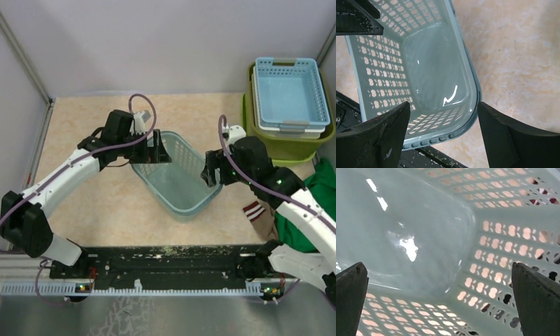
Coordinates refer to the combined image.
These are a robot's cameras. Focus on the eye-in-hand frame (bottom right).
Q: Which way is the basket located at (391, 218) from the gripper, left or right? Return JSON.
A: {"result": "left"}
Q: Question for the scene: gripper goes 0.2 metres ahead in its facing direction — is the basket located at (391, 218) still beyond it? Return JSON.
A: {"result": false}
